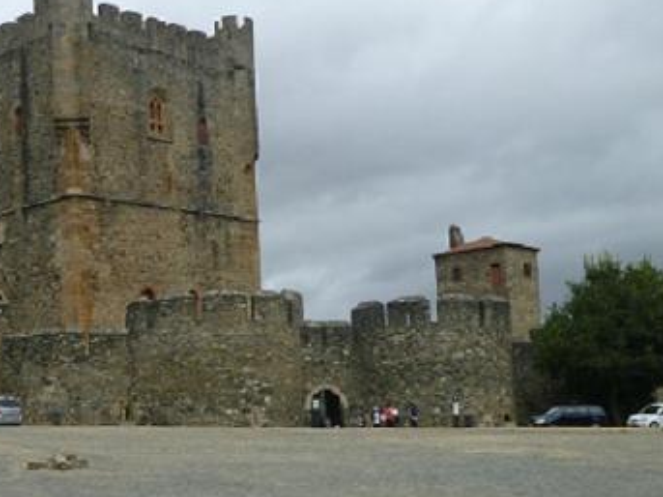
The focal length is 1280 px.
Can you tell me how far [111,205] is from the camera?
39.6 metres

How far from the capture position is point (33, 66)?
39.7 m

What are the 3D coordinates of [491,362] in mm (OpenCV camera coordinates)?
(4174, 3011, 34398)

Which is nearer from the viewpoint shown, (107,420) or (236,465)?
(236,465)

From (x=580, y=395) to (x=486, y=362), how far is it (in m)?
9.73

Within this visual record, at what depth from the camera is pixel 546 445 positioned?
807 inches

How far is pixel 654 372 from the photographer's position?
44.2 metres

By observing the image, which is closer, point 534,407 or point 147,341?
point 147,341

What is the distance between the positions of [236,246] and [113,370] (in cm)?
1199

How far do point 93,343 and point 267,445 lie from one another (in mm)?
13542

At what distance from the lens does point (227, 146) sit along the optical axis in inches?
1713

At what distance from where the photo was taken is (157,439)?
21.6m

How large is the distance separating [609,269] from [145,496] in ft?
124

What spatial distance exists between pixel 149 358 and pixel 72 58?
466 inches

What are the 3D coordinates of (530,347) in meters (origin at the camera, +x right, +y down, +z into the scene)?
(6.39, 3.22, 42.65)

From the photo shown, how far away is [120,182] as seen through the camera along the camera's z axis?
40.0 meters

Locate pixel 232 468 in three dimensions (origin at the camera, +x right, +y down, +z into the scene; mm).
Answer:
(-1203, 2714, 15657)

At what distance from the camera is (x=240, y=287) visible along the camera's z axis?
4317 centimetres

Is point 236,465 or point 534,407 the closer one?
point 236,465

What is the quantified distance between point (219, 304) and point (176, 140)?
11948 millimetres

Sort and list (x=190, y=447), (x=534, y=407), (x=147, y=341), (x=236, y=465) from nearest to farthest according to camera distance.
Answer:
(x=236, y=465)
(x=190, y=447)
(x=147, y=341)
(x=534, y=407)

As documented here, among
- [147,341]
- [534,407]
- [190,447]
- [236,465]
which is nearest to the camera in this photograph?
[236,465]

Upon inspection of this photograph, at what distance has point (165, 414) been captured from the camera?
31.0m
